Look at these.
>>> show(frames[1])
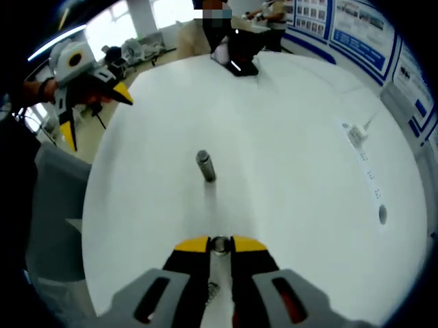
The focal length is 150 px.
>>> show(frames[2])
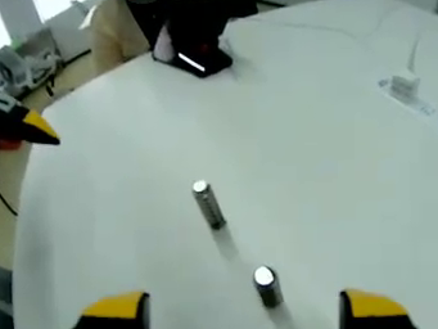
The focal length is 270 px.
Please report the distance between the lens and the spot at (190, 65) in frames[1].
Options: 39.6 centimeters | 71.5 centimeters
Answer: 39.6 centimeters
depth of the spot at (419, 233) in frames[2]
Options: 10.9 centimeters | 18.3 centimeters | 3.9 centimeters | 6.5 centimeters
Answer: 18.3 centimeters
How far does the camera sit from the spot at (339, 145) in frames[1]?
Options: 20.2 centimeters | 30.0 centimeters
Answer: 20.2 centimeters
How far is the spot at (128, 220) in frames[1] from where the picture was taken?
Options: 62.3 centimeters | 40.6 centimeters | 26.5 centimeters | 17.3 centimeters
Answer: 17.3 centimeters
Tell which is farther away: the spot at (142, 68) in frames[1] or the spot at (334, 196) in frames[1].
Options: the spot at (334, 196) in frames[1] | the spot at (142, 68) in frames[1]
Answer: the spot at (142, 68) in frames[1]
